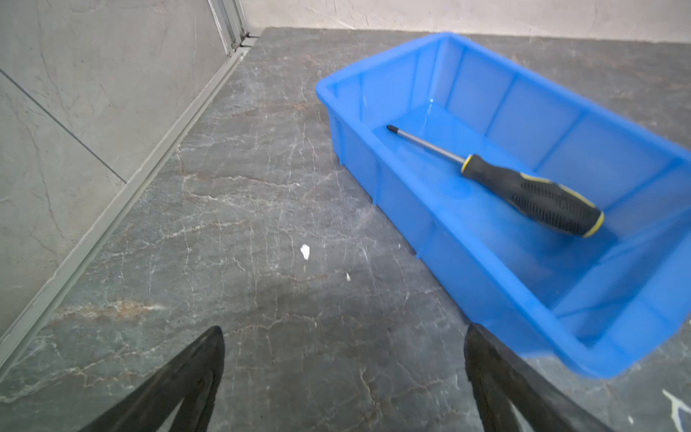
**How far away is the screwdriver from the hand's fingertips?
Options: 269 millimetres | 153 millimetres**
153 millimetres

